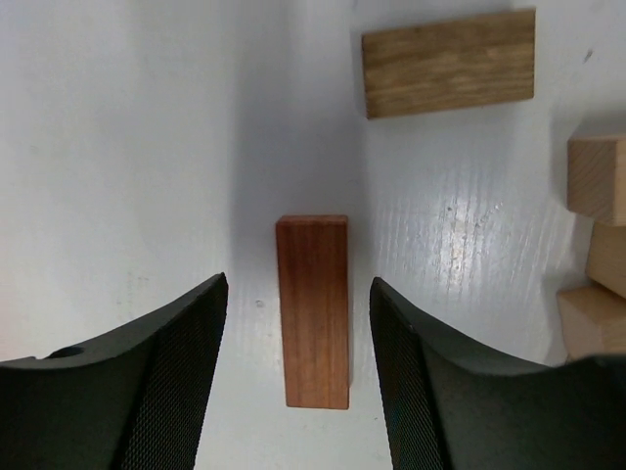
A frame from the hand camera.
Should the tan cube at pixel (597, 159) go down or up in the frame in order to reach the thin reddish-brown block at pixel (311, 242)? Down.
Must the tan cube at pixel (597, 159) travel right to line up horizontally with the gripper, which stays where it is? No.
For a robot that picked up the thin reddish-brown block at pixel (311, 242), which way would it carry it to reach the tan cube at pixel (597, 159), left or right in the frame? Right.
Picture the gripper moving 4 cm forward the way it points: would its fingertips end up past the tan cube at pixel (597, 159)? Yes.
